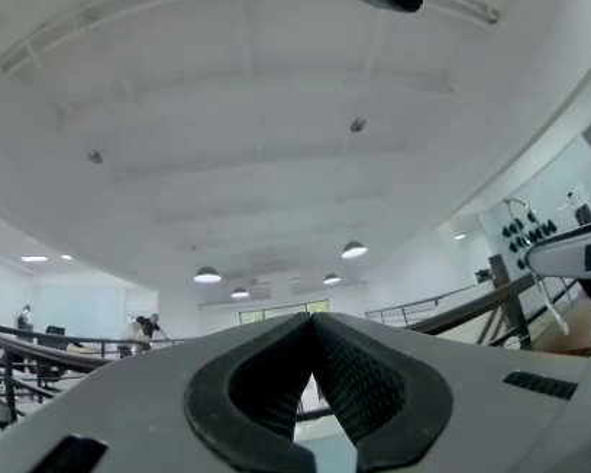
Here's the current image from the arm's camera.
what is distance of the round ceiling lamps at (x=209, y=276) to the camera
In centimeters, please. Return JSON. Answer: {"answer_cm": 401.3}
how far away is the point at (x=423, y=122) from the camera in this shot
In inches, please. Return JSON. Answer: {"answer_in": 114.1}
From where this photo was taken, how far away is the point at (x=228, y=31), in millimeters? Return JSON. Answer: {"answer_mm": 1522}
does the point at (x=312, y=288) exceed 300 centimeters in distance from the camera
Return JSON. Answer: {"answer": true}
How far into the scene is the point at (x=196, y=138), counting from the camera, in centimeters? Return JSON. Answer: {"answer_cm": 270.4}
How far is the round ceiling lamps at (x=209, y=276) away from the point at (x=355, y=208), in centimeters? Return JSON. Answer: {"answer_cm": 341.2}
